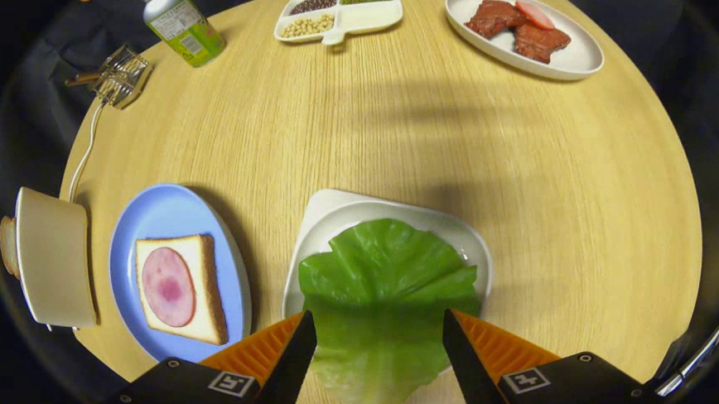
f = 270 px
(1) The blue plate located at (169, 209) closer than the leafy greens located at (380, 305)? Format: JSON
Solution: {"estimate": false}
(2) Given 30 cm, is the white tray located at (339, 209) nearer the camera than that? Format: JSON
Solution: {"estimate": true}
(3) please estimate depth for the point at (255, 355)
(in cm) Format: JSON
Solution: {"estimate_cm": 9.3}
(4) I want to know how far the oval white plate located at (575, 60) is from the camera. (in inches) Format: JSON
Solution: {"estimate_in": 7.6}
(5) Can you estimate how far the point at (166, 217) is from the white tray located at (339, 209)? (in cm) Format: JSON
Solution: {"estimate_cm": 17.8}
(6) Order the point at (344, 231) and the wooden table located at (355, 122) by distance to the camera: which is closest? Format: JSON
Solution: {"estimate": "point at (344, 231)"}
